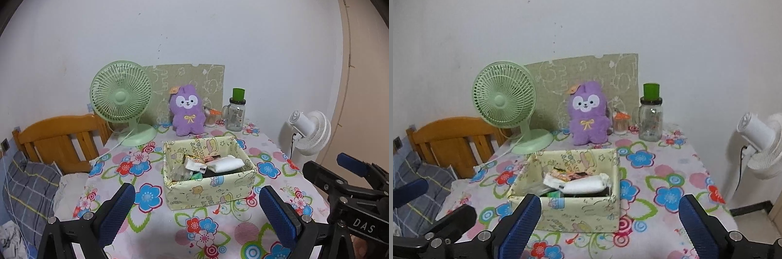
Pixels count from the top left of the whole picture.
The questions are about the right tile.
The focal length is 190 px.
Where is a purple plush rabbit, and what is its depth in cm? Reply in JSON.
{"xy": [588, 119], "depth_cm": 61.1}
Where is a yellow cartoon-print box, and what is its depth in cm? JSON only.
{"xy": [580, 218], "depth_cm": 30.4}
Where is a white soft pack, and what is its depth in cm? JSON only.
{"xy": [585, 185], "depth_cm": 32.1}
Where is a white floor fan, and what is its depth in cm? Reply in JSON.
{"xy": [764, 143], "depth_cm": 54.6}
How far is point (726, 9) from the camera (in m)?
0.49
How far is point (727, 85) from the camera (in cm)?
64.6
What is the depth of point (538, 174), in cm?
41.7
